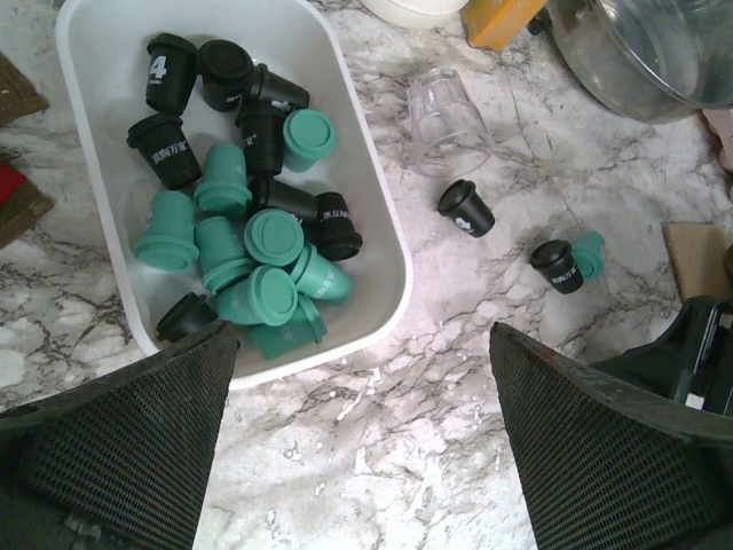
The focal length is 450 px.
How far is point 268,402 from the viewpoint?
29.3cm

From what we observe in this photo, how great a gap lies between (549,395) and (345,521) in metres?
0.24

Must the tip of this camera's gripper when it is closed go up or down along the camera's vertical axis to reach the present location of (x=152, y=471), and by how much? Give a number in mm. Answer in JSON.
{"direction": "down", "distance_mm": 22}

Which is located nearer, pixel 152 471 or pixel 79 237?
pixel 152 471

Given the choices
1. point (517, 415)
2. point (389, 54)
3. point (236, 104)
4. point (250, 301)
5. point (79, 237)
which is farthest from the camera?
point (389, 54)

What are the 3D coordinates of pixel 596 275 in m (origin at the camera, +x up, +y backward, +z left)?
(0.001, -0.401, -0.207)

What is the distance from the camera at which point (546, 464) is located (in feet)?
0.34

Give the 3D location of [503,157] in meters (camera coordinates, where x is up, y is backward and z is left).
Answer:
(0.113, -0.424, -0.130)

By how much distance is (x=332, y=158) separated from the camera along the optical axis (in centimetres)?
32.9

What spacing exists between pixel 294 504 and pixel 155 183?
22.6 centimetres

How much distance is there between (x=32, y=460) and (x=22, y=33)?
342 mm

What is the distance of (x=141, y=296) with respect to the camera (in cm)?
25.0

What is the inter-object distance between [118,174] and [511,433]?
0.899 feet

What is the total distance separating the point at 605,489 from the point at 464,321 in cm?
28.9

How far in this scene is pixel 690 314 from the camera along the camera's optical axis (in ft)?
0.98

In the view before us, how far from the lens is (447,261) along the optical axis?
1.221 feet

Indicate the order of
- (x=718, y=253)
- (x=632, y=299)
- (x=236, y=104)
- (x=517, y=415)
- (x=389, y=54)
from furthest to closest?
(x=718, y=253)
(x=632, y=299)
(x=389, y=54)
(x=236, y=104)
(x=517, y=415)

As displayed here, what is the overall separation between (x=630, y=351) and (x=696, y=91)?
0.35 meters

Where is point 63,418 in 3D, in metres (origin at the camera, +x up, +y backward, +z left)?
(-0.022, -0.069, 0.047)

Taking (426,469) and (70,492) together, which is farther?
(426,469)

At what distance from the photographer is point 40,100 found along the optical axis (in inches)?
10.97

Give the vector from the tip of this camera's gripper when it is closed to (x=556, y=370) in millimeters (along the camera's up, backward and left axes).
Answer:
(-3, 50, -49)

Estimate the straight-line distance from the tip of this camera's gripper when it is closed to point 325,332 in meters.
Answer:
0.14

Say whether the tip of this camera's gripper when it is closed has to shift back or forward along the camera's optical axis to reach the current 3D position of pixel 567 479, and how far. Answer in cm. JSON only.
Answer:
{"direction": "back", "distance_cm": 5.6}

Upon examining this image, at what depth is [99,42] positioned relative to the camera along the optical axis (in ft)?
0.87

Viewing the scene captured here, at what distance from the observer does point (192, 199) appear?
11.73 inches

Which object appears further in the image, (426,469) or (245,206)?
(426,469)
